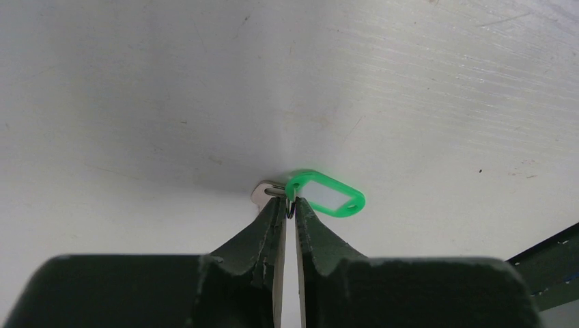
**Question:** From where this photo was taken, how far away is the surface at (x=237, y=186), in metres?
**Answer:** The surface at (x=237, y=186) is at a depth of 0.152 m.

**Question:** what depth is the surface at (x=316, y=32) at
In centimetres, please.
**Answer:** From the viewpoint of this photo, the surface at (x=316, y=32) is 9.4 cm away.

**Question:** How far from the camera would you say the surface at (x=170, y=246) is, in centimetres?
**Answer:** In this image, the depth of the surface at (x=170, y=246) is roughly 20.0 cm.

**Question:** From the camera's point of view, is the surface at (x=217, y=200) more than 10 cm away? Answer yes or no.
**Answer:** Yes

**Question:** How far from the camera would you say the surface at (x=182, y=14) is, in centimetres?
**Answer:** From where the picture was taken, the surface at (x=182, y=14) is about 8.9 cm away.

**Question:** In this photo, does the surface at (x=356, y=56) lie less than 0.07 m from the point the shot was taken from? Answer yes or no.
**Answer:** No

